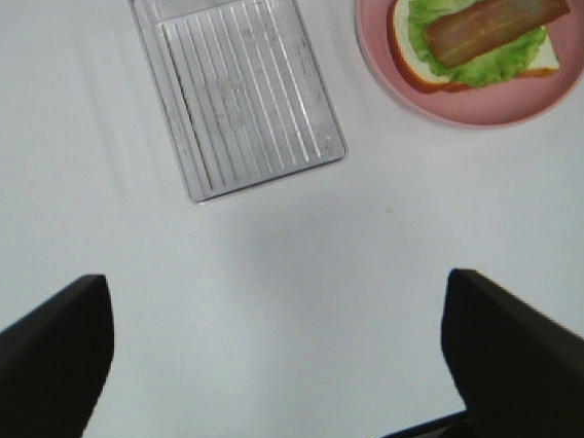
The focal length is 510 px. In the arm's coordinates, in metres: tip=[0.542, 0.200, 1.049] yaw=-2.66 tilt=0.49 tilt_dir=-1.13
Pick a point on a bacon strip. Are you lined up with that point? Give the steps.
Bacon strip: at (499, 19)
Spot straight below the gripper: (260, 256)
Gap right in the image ≈ 0.200 m
Gap up in the image ≈ 0.206 m
Image right, in the arm's axes = (cos(yaw), sin(yaw)) = (cos(-2.66), sin(-2.66)) = (-0.886, -0.463)
Image up, in the arm's axes = (-sin(yaw), cos(yaw)) = (0.463, -0.886)
Move = gap right × image right + gap up × image up = 0.200 × (-0.886, -0.463) + 0.206 × (0.463, -0.886) = (-0.082, -0.275) m
New position = tip + move = (0.542, 0.200) + (-0.082, -0.275) = (0.460, -0.075) m
Distance to move = √((-0.082)² + (-0.275)²) = 0.287 m
Lined up (within 0.02 m)? 0.287 ≥ 0.02, so no
